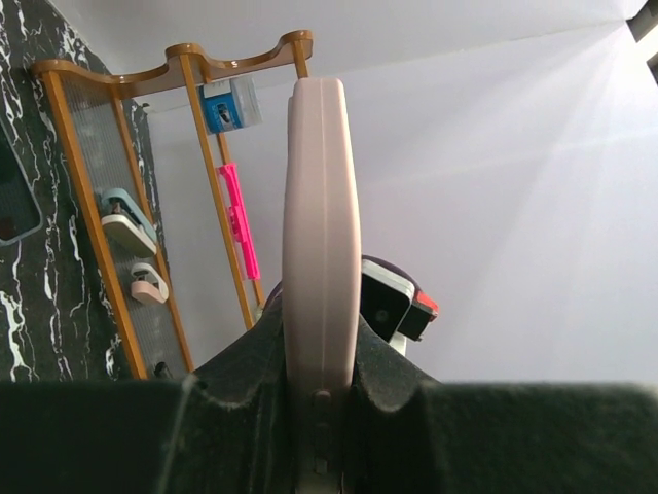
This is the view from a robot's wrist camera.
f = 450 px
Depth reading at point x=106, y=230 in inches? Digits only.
20.2

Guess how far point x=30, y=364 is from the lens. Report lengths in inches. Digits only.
14.5

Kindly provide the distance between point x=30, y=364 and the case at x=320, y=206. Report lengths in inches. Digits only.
15.7

